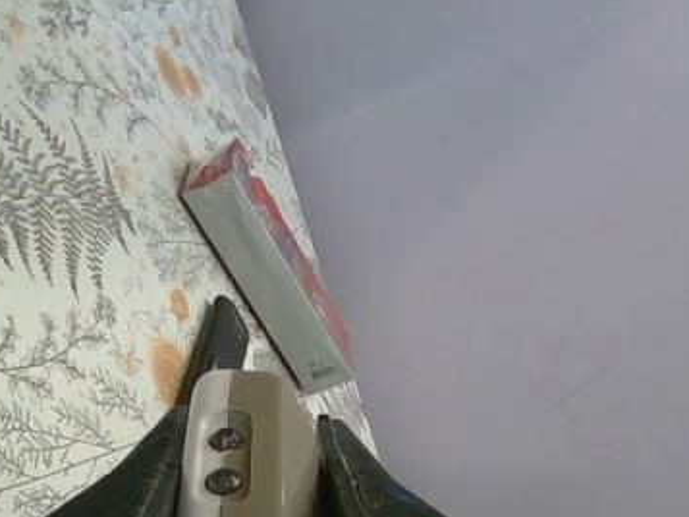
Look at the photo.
**By how much does the camera's distance to pixel (388,458) exceed its distance to pixel (66,41)? Reply in plain English.**
0.356 m behind.

**By how much does the camera's distance to pixel (587,375) exceed its distance to pixel (224,384)? Reply in plain English.**
0.628 m behind.

**Say the depth of pixel (496,244). Reply in plain English.**
It's about 0.783 m away.

**At what distance from the camera does pixel (643,95) appear? Reply in plain English.**
Around 0.763 m.

**Tell me the distance between the camera and pixel (385,166). Reply in plain English.**
Somewhere near 0.824 m.

